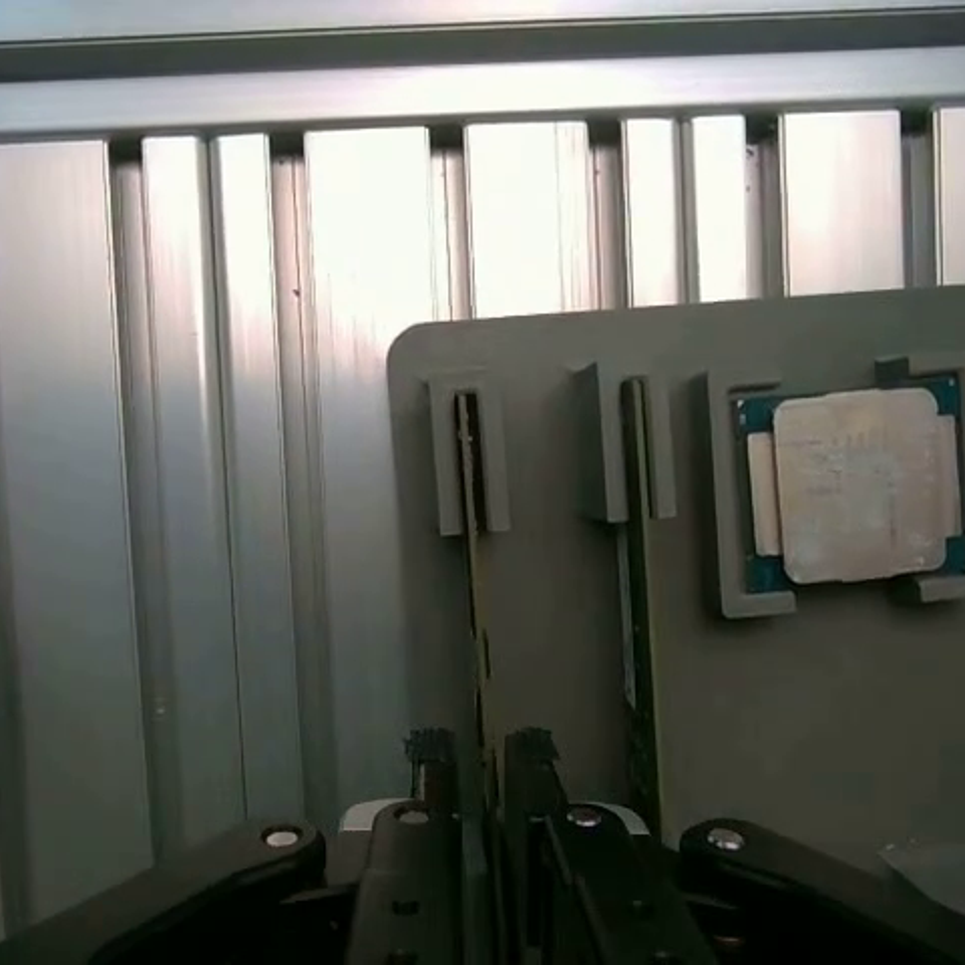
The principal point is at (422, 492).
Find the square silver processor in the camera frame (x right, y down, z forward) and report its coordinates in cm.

(9.7, -0.2, 18.1)

